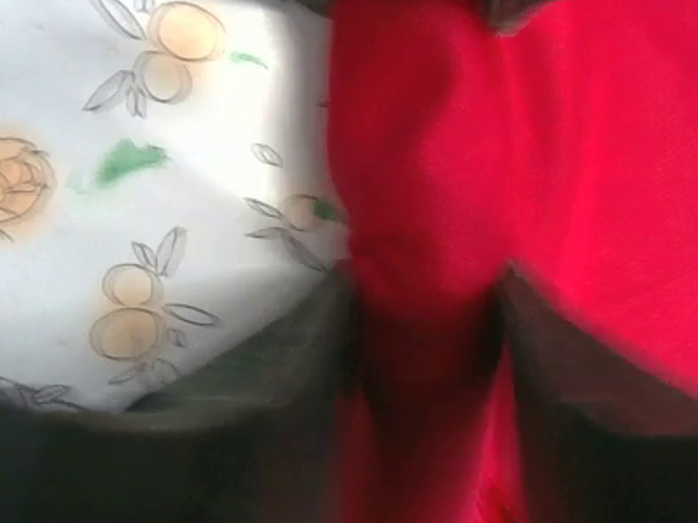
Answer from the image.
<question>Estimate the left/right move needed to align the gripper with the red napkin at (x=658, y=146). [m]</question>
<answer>right by 0.063</answer>
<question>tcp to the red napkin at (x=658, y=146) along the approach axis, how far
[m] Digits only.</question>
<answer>0.047</answer>
